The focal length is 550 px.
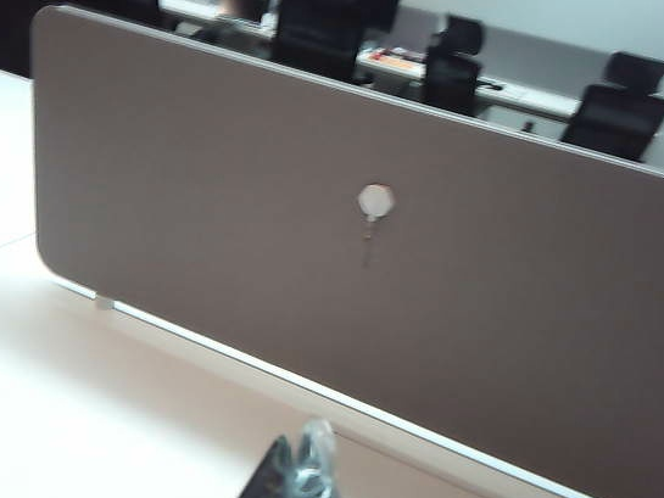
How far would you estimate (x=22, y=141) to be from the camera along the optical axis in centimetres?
115.7

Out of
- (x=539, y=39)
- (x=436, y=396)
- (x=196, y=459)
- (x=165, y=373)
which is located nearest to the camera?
(x=196, y=459)

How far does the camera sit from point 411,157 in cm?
48.7

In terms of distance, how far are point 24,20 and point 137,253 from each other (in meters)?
1.775

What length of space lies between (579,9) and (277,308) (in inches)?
138.29

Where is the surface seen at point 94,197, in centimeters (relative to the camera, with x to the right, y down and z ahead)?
(-27.1, -5.9, 64.2)

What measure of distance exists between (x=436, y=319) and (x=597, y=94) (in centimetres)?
254.6

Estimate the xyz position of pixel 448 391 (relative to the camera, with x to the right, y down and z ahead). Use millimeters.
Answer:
(118, 144, 563)

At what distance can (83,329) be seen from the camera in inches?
26.30

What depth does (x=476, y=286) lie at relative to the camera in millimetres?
509

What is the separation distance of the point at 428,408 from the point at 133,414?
0.978ft

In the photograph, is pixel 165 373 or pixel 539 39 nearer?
pixel 165 373

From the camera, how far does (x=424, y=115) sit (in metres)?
0.469

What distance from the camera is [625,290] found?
1.510 ft

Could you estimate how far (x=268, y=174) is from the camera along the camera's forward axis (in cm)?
54.7

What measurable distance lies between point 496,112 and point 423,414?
301.7cm

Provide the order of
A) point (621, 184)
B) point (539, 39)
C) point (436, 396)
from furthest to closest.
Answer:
point (539, 39) → point (436, 396) → point (621, 184)

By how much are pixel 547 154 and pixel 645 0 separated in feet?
11.479

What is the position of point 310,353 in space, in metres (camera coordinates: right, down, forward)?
(-0.024, 0.115, 0.612)

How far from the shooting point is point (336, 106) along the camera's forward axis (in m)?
0.495

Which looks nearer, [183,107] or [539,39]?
[183,107]

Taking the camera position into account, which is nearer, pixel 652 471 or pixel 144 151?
pixel 652 471

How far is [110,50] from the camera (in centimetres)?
56.0
